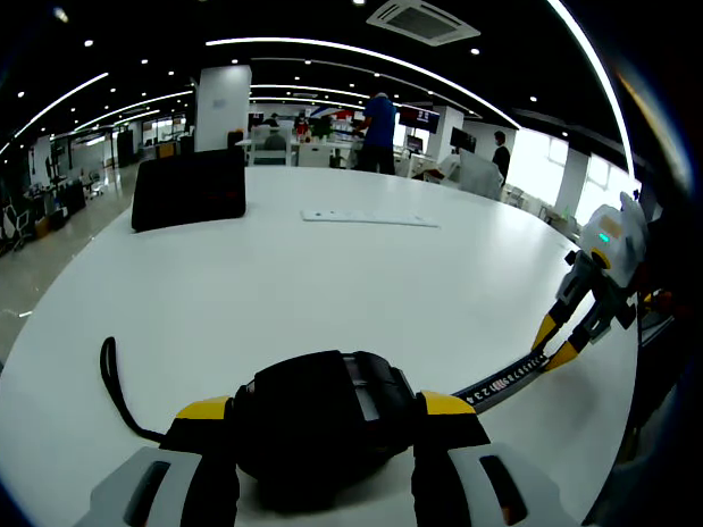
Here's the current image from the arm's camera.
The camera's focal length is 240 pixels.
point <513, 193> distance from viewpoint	4.060 metres
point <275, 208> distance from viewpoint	0.453 metres
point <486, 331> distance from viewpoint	0.234 metres
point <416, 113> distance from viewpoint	3.351 metres
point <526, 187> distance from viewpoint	4.301 metres
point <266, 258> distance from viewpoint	0.292 metres
